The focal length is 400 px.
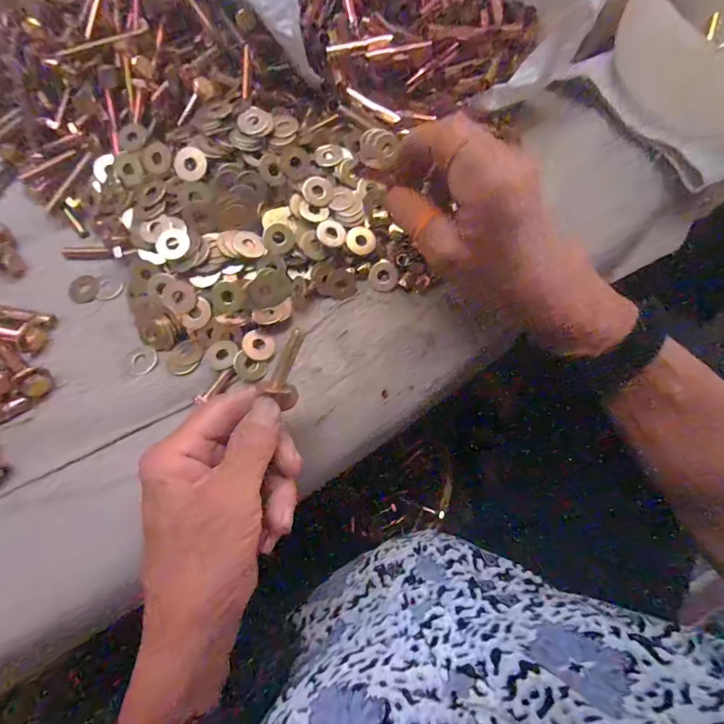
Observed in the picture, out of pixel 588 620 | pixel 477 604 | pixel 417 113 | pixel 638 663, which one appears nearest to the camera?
pixel 638 663

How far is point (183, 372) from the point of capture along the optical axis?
25.6cm

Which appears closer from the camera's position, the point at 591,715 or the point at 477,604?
the point at 591,715

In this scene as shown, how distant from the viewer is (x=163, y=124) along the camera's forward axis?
27.4 cm

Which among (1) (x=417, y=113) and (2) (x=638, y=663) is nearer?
(2) (x=638, y=663)

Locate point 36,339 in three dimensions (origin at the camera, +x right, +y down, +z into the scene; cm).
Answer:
(-20.8, -1.5, 25.0)

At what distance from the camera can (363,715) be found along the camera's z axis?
0.634ft

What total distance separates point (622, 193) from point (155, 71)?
1.184 ft

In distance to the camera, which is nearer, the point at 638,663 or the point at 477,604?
the point at 638,663

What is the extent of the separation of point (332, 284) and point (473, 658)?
0.236 metres

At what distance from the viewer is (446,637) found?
22.8 centimetres

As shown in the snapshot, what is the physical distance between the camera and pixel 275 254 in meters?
0.268

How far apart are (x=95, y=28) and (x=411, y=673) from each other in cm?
45.1

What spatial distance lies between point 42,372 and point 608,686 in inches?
14.00

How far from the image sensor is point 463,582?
28.7cm

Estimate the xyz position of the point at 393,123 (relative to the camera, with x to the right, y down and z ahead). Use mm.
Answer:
(23, -176, 290)

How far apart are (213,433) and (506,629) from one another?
0.652 feet

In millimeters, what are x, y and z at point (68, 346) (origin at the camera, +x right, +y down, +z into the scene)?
(-194, -10, 260)

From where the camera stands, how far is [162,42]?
0.281 meters

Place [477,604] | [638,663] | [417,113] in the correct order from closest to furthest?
[638,663] < [477,604] < [417,113]

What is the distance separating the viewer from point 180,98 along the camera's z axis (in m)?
0.280

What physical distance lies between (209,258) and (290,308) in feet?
0.198

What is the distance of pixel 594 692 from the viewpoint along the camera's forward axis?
0.193 metres
